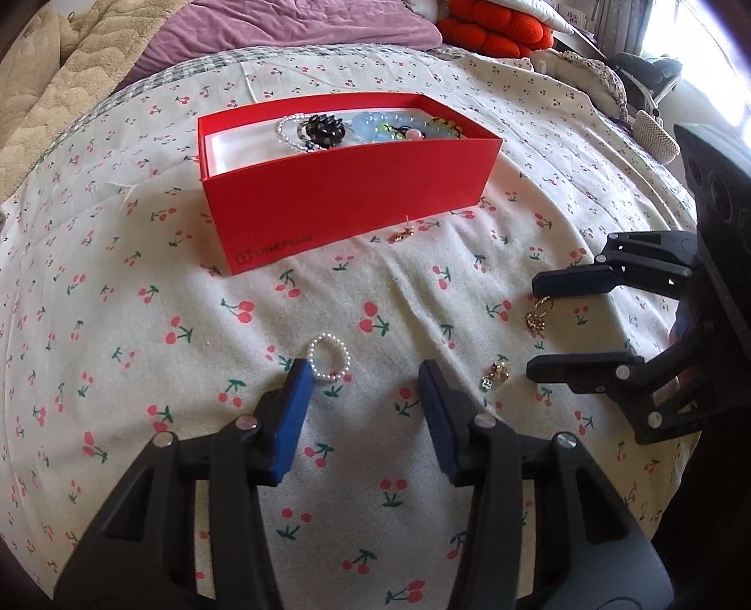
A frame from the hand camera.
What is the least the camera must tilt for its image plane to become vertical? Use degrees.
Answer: 57
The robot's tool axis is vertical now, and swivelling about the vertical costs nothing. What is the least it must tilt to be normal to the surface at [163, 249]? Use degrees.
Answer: 0
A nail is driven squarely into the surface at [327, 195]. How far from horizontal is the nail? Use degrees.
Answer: 5
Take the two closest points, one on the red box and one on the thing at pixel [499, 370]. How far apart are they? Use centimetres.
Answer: 9.4
